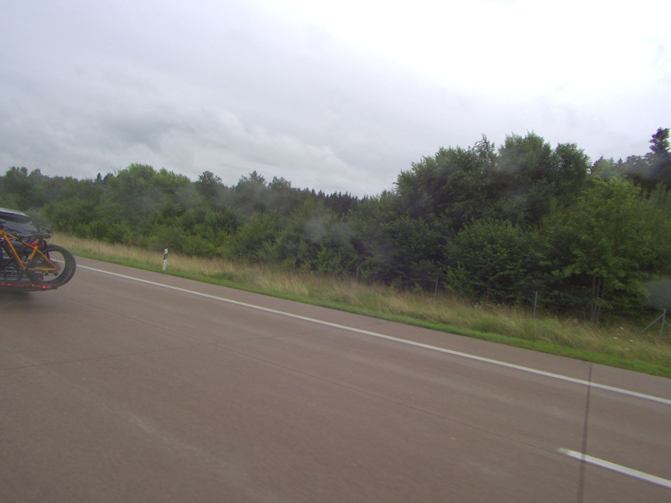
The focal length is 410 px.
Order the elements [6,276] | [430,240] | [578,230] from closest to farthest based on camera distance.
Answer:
[6,276], [578,230], [430,240]

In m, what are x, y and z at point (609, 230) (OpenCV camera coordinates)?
(13.89, -1.03, 20.64)

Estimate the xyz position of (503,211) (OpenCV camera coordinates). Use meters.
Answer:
(11.04, -2.54, 27.01)

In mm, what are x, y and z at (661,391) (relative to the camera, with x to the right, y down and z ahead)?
(5777, 2389, 7125)

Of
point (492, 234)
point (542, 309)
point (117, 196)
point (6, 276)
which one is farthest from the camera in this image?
point (117, 196)

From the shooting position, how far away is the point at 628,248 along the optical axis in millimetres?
19452

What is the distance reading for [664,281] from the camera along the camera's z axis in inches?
802

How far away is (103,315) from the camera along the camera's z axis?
7.52 metres

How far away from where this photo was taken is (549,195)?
26906 mm

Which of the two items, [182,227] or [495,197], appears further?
[182,227]

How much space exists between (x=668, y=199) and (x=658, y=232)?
30.2m

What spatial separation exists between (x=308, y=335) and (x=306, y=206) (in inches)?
1039

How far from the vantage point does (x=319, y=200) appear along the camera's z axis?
115 feet

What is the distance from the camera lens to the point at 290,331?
8.40 m

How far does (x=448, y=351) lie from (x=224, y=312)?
506 centimetres

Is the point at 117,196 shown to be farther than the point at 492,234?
Yes

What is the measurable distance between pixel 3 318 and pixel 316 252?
27.9 meters

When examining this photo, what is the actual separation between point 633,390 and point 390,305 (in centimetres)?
1025

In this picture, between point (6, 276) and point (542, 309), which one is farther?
point (542, 309)

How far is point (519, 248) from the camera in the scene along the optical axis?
79.5 feet

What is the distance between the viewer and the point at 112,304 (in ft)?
29.0

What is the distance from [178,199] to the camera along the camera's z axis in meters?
52.2

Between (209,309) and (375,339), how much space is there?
396 cm
